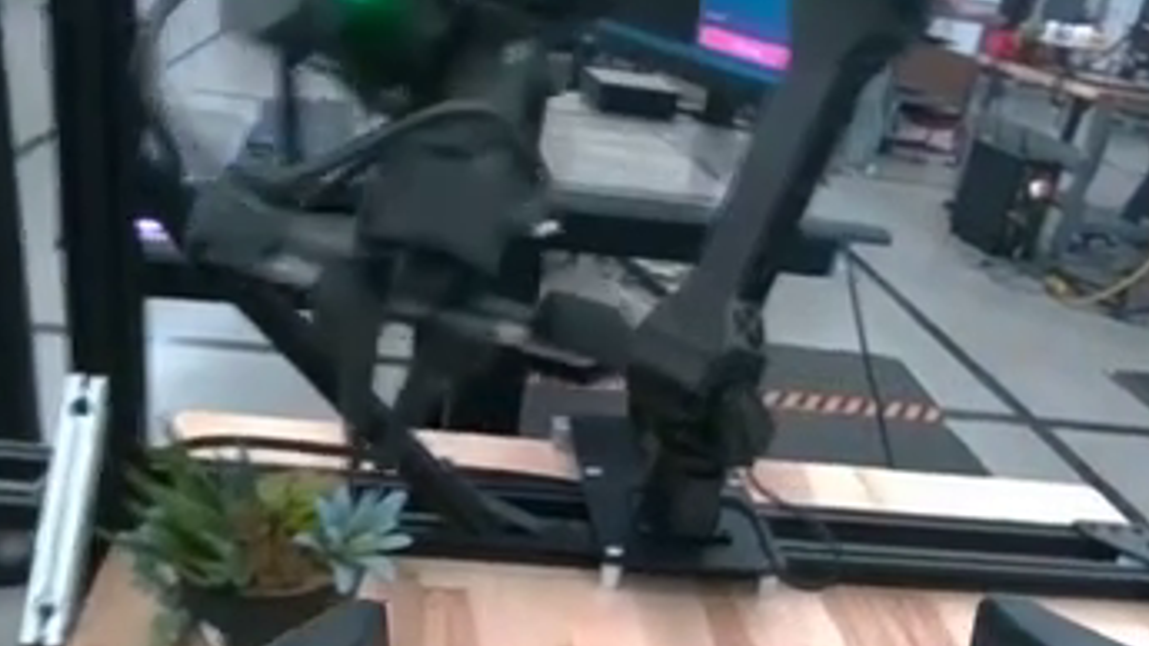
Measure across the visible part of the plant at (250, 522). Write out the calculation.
Actual size ≈ 11.4 cm
Edges: (134, 561), (352, 489)
Size in pixels = sqrt((352 - 134)^2 + (561 - 489)^2) = 230 px
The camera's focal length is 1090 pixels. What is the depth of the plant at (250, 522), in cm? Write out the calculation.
Distance = focal length * actual size / size in pixels = 1090 * 11.4 / 230 = 54.0 cm
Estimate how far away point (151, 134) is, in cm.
56.9
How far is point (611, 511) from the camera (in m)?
0.733
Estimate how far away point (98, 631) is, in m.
0.589
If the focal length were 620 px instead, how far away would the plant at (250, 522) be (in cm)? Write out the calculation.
Distance = focal length * actual size / size in pixels = 620 * 11.4 / 230 = 30.7 cm
